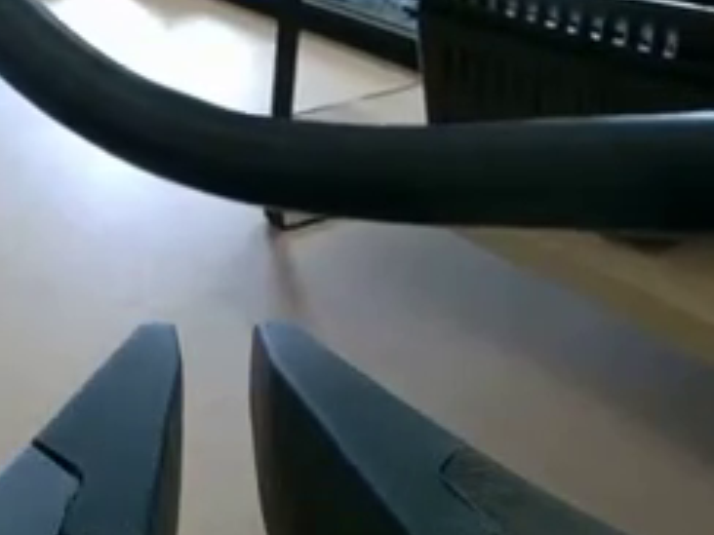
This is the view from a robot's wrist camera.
[request] How far is the point at (689, 372) from where the picture was taken? A rough figure will do.
[reply] 14 inches
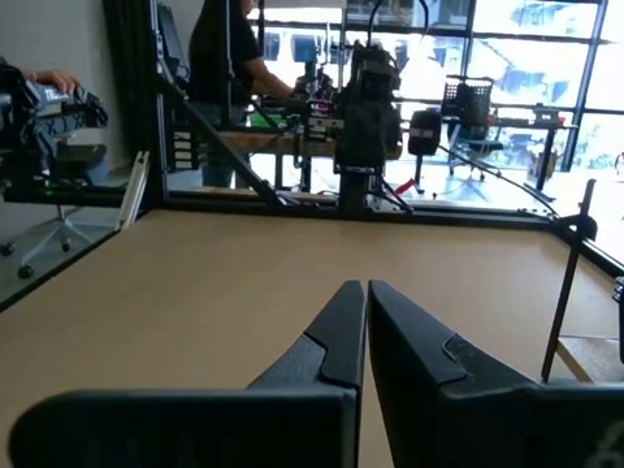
[request] How far is the point at (293, 272) from where the picture was taken? A rough figure will do.
[reply] 22 inches
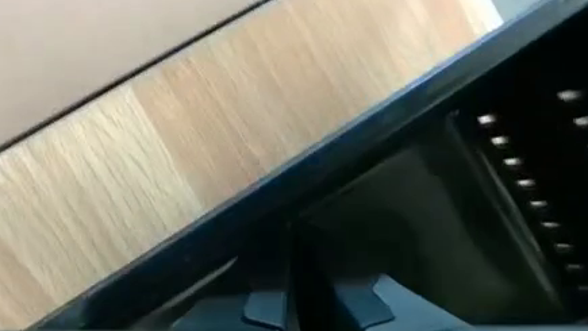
[request] How far is the point at (384, 196) from where the picture was taken? A rough figure will do.
[reply] 7 inches
